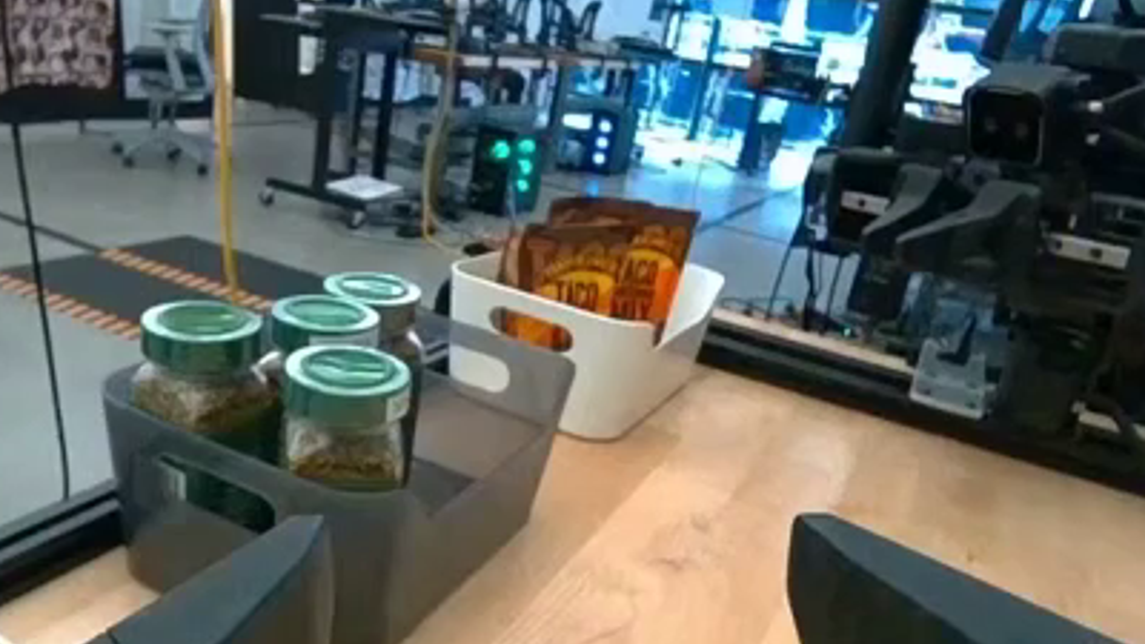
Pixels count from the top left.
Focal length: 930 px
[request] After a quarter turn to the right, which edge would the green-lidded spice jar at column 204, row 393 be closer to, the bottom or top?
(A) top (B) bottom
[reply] A
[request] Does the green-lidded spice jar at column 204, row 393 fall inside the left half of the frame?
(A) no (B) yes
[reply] B
